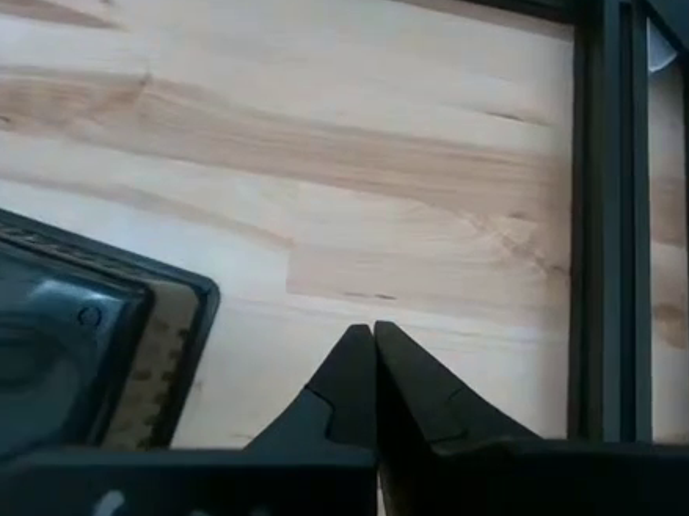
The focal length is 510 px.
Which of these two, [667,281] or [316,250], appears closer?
[316,250]

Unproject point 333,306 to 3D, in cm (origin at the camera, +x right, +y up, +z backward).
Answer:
(-0.4, -1.8, -19.1)

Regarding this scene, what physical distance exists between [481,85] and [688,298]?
0.408 feet

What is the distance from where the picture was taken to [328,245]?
0.640ft

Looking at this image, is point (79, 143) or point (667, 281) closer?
point (79, 143)

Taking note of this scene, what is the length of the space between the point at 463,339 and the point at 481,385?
0.018 meters

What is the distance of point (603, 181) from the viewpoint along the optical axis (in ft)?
0.679

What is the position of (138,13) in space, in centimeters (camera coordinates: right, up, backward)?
(-8.2, 9.8, -19.8)

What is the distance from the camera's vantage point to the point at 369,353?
88 mm

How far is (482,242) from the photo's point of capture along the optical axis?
8.22 inches

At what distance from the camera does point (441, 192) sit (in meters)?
0.209

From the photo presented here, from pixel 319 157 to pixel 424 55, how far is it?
2.68 inches

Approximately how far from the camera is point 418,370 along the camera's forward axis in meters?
0.081

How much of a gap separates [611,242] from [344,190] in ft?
0.347

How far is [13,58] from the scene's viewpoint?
18.4 centimetres

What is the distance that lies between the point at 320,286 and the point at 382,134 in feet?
0.225

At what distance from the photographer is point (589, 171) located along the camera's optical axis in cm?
21.5

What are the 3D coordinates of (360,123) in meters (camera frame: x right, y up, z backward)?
(0.006, 0.055, -0.208)

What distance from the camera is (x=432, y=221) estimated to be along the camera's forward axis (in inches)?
8.10

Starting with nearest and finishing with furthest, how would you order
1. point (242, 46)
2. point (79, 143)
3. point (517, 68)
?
point (79, 143)
point (242, 46)
point (517, 68)

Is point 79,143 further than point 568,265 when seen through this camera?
No

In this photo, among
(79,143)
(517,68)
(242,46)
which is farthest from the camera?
(517,68)
